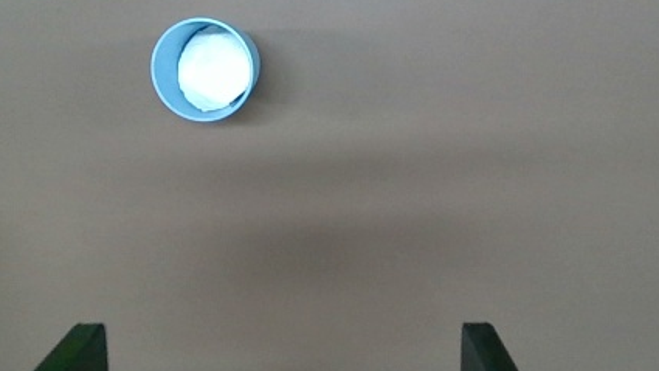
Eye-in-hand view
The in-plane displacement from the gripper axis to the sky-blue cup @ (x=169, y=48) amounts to 12.0 cm to the left and 8.3 cm up.
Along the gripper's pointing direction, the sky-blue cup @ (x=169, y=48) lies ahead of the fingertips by 34.8 cm.
